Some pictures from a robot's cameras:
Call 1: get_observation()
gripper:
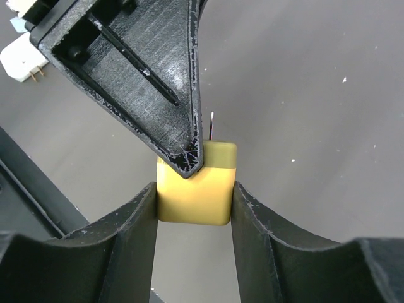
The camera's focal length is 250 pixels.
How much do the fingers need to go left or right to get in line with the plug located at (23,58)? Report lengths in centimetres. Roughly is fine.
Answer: Left 25 centimeters.
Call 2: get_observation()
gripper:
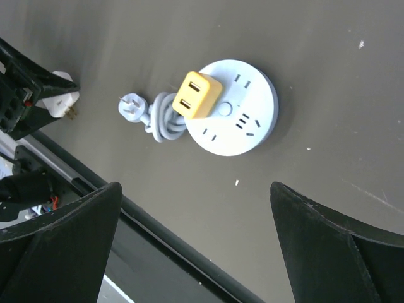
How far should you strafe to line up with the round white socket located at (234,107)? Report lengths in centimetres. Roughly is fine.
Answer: Right 4 centimeters.
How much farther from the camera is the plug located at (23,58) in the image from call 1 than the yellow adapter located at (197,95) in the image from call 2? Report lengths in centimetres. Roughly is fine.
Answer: 12 centimeters.
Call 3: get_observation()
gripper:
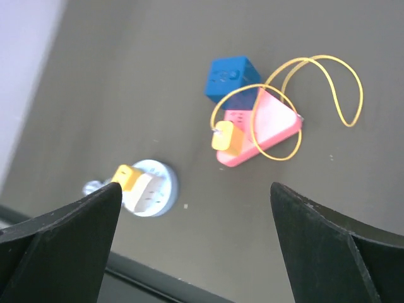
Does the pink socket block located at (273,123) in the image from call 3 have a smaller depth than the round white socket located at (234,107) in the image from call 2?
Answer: No.
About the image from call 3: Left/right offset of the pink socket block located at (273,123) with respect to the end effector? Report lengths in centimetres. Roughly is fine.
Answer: Right 11 centimeters.
